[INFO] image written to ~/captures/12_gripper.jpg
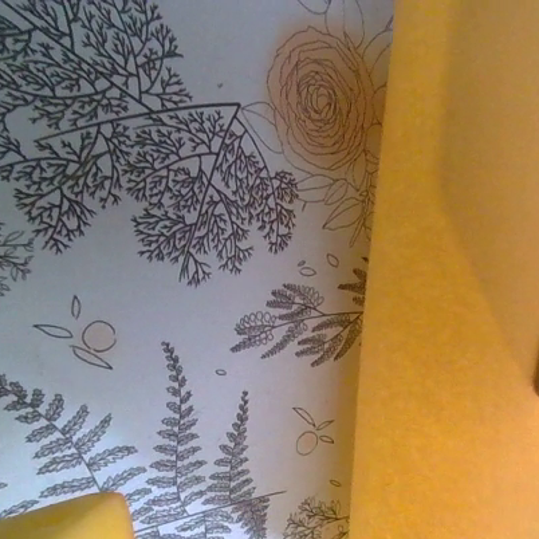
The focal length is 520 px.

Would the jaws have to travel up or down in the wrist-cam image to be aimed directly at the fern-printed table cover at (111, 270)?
up
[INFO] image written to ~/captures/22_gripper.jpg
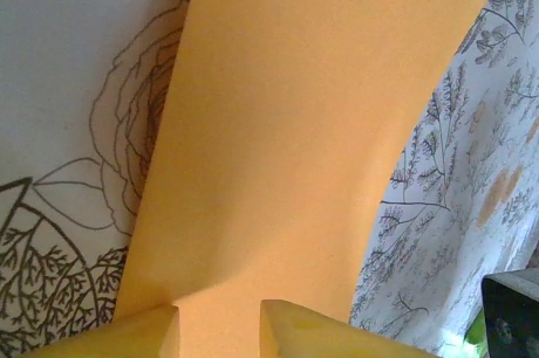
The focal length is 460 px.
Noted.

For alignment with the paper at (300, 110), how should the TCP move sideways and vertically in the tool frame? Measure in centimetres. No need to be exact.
right by 2, up by 4
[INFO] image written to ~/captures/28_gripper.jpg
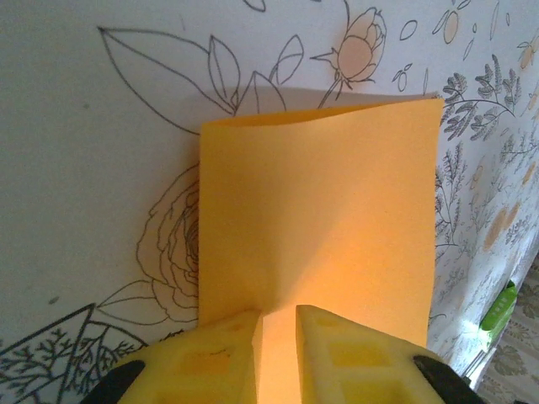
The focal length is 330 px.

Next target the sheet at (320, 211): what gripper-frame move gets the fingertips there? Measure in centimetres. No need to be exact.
right by 1, up by 3, forward by 1
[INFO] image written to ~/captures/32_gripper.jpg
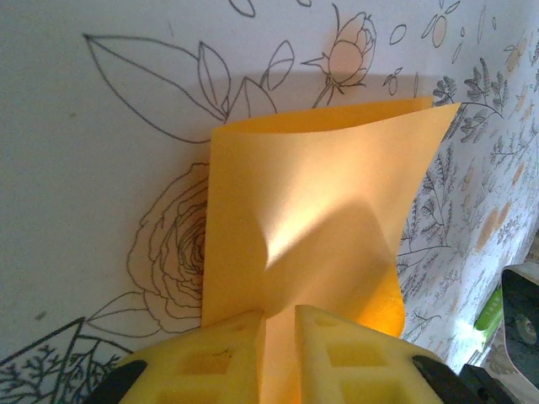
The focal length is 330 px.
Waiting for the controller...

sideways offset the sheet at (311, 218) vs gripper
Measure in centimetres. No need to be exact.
right by 1
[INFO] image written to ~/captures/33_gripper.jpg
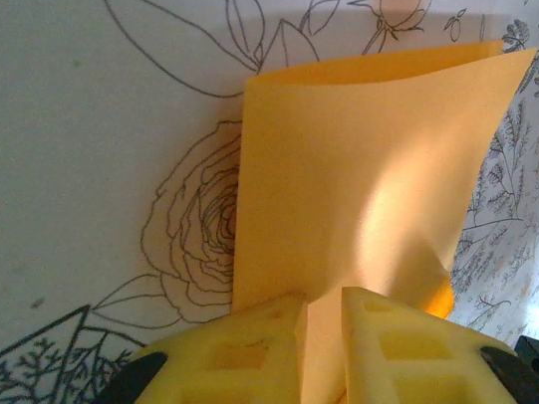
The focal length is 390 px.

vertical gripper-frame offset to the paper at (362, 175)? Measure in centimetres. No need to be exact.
up by 3
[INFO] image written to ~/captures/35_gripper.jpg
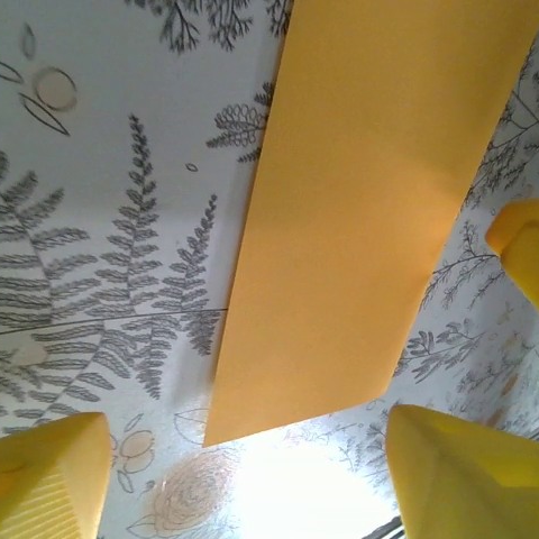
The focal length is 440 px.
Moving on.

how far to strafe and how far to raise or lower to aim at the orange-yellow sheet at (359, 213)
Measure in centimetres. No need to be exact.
right by 4, up by 3
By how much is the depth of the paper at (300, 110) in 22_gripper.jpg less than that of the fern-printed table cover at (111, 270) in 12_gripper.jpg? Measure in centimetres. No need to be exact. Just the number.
2
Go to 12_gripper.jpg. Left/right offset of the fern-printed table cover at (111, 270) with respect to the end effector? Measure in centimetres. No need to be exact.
left by 6
